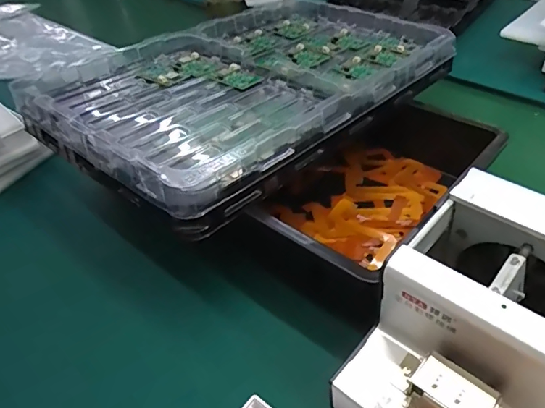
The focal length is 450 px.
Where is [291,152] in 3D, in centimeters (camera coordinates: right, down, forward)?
(2.0, -5.0, 44.1)

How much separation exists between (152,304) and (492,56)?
27.75 inches

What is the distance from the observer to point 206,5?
49.13 inches

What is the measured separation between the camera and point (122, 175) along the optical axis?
42.8 cm

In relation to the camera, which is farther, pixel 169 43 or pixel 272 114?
pixel 169 43

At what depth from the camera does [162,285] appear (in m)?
0.691

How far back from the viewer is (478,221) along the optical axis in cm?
31.6

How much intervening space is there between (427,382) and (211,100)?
403 millimetres

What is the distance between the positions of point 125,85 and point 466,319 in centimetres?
52.9

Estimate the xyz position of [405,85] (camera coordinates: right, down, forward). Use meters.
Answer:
(0.165, -0.148, 0.548)

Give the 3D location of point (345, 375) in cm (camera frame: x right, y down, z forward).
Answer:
(4.9, 11.3, 29.8)

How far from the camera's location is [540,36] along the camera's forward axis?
68.6 cm

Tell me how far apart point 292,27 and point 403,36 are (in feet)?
0.634

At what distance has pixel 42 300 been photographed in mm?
679

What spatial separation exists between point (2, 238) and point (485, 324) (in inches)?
23.94

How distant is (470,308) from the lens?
24.9 cm

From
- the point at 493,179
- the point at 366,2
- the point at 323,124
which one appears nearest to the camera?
the point at 493,179

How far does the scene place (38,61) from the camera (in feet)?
3.738

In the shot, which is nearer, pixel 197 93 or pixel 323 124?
pixel 323 124

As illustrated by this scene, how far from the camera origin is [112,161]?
43.4 cm

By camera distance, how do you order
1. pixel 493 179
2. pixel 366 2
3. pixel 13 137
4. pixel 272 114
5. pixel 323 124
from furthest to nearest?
1. pixel 366 2
2. pixel 13 137
3. pixel 272 114
4. pixel 323 124
5. pixel 493 179

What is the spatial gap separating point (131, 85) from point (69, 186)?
16.5 centimetres

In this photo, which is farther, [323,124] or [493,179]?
[323,124]
